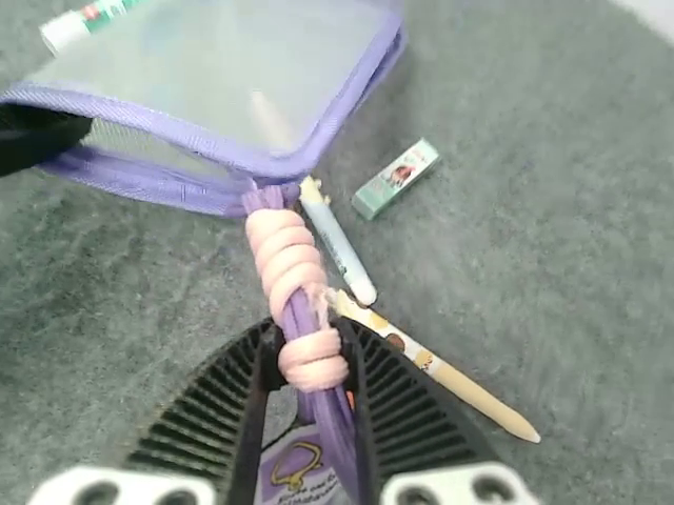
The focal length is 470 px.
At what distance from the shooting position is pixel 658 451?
0.886 feet

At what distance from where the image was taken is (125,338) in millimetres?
240

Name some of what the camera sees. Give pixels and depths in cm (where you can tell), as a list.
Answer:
- pale pen [337, 247]: 27.2 cm
- printed pencil [432, 368]

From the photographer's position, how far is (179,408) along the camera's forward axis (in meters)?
0.093

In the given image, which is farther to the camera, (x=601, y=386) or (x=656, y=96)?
(x=656, y=96)

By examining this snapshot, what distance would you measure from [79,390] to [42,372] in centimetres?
2.0

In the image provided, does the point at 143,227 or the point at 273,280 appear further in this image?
the point at 143,227

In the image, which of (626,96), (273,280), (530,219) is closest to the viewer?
(273,280)

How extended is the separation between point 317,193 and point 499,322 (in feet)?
0.434

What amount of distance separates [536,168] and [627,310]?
0.108 m

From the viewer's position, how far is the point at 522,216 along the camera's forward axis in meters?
0.311

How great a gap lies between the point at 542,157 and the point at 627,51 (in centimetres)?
14.6

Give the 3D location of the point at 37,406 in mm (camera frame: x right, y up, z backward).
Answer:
(-145, -72, -223)

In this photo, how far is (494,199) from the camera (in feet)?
1.022

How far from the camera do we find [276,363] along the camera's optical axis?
121mm

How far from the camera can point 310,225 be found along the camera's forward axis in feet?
0.923

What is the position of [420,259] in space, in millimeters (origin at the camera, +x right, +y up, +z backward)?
(44, -4, -286)

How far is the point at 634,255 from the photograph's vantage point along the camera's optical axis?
316mm
